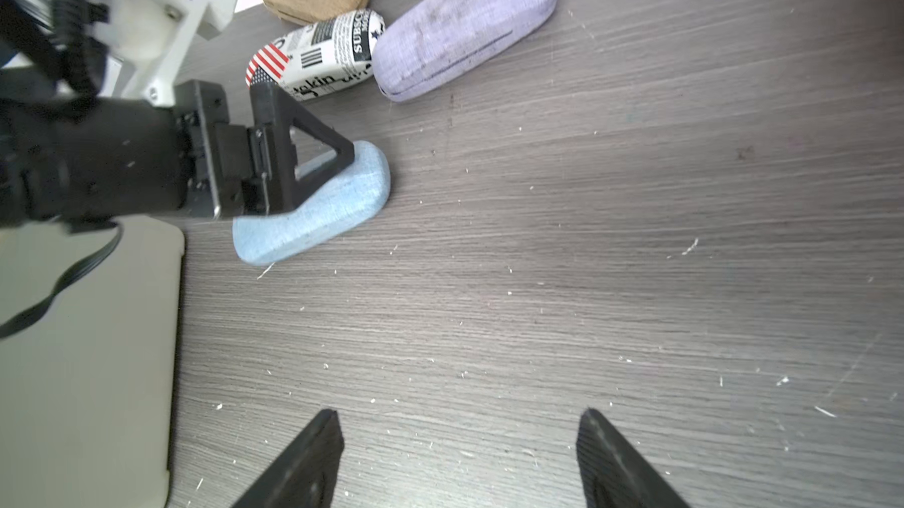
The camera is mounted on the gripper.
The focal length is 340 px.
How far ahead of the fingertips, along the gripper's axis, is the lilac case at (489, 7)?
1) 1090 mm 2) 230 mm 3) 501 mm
2
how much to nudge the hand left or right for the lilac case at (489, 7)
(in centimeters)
1.7 cm to the right
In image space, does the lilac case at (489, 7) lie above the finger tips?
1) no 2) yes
2
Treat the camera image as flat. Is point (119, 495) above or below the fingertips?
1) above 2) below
2
